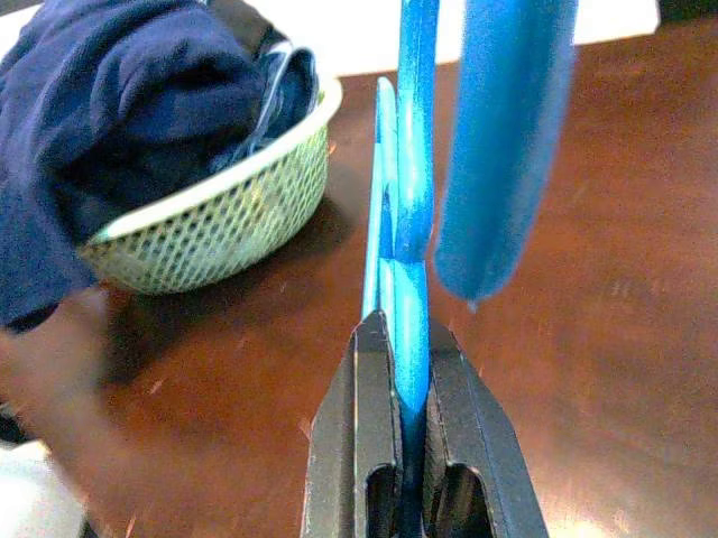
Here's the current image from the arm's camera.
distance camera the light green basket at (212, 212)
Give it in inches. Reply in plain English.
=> The light green basket at (212, 212) has a depth from the camera of 11.1 in.
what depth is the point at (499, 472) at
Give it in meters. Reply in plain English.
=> The camera sees the point at (499, 472) at a depth of 0.064 m.
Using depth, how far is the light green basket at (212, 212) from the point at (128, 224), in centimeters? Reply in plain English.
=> The estimated distance from the point at (128, 224) to the light green basket at (212, 212) is 4.8 cm.
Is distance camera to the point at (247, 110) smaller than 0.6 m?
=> yes
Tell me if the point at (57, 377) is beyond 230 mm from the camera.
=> yes
